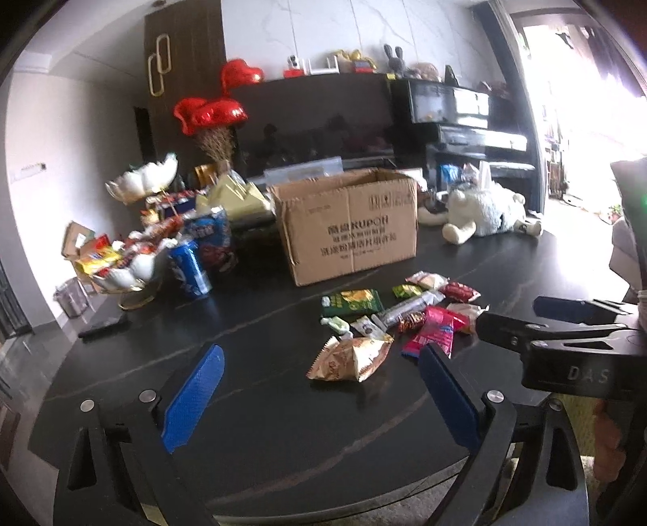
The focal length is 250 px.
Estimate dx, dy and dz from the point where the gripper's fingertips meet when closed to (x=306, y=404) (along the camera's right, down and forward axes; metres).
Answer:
(-0.014, 0.097, 0.099)

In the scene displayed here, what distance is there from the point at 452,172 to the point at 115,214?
10.587 ft

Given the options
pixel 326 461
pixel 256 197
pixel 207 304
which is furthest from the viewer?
pixel 256 197

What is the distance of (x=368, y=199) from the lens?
368 millimetres

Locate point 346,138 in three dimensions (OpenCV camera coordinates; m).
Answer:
(0.194, -1.007, 1.640)

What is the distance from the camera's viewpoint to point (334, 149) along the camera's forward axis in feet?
5.47

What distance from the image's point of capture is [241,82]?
4.110 feet

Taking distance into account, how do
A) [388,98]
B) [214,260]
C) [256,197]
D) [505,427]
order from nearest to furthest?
[505,427] < [214,260] < [256,197] < [388,98]

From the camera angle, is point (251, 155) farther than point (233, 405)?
Yes

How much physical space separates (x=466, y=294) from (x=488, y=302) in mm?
46

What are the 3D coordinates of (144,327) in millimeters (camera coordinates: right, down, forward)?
(-328, 98, 372)

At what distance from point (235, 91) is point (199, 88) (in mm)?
308

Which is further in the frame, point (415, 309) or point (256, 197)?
point (256, 197)

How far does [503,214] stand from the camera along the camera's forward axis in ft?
1.52

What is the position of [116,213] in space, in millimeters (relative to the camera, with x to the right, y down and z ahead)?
(-2441, -730, 2156)

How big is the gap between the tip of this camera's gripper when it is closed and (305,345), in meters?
0.18

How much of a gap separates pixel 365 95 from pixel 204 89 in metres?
1.19

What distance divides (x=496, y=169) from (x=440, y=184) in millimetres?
680

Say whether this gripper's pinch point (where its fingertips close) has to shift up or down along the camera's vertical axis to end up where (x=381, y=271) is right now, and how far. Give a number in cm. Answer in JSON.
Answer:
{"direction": "up", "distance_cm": 4.1}

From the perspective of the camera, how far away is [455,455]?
0.15 metres

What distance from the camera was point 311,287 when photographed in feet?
1.37

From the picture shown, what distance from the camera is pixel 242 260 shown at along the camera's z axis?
1.721ft

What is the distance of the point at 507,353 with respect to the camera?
0.742 feet

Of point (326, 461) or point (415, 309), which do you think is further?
point (415, 309)

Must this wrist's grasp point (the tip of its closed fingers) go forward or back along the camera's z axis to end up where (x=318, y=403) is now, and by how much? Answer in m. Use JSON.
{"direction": "forward", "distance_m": 0.098}

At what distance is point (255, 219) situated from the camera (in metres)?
0.53

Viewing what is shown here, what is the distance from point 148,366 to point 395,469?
347 millimetres
